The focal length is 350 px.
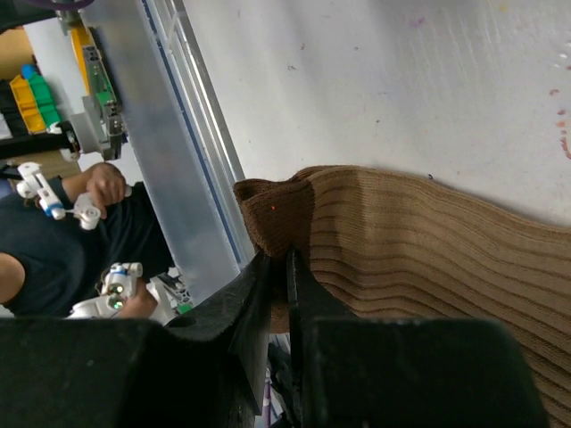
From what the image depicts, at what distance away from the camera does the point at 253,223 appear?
0.132m

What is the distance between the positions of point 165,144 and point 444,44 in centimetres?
42.1

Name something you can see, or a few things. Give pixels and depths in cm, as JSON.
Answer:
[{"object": "metal rail", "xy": [170, 134], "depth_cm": 42.1}]

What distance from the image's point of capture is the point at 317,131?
176 millimetres

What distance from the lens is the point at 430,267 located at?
0.428 feet

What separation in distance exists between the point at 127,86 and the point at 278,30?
50.4 cm

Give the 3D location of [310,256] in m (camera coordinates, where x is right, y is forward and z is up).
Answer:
(0.008, 0.159, -0.020)

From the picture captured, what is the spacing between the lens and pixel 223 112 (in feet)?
0.883

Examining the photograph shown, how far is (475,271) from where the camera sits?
116 mm

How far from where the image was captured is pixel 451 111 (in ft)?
0.367

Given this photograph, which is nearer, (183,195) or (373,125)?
(373,125)

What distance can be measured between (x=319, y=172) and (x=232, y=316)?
79 mm

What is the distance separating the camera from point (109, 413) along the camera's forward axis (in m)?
0.035

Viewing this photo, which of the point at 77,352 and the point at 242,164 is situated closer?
the point at 77,352

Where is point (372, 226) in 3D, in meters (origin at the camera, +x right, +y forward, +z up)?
(0.033, 0.146, -0.006)

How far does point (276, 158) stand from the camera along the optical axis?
0.222 metres

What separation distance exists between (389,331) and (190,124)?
0.338m

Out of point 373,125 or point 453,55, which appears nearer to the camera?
point 453,55
